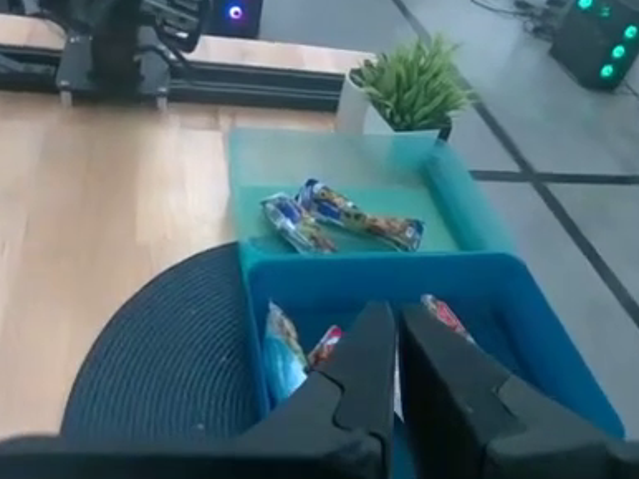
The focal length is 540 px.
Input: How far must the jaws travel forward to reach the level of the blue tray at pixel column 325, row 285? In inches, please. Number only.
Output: 13.0
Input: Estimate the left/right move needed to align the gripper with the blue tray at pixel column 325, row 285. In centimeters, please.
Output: left by 2.4
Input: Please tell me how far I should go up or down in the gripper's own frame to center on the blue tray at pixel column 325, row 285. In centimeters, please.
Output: down by 14.5
